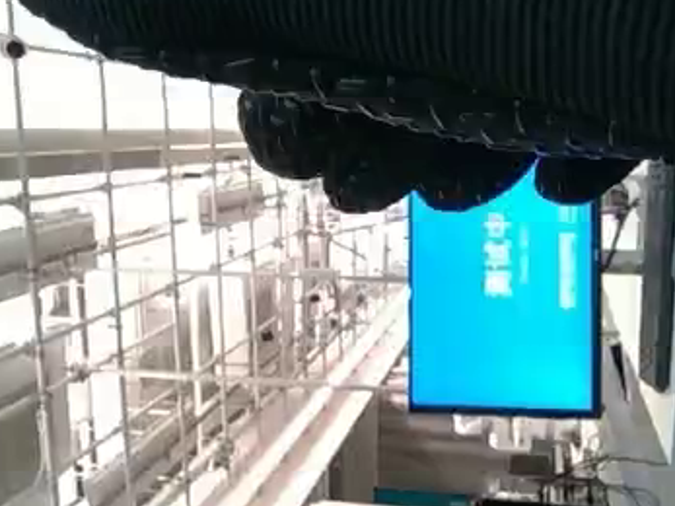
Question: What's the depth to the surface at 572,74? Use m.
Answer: 0.059 m

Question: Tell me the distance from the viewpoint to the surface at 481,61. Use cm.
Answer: 6.2 cm

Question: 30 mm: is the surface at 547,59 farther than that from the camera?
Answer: yes

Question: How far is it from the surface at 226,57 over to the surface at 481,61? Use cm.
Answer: 2.4 cm

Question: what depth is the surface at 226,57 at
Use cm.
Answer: 7.1 cm

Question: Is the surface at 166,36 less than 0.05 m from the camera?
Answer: no

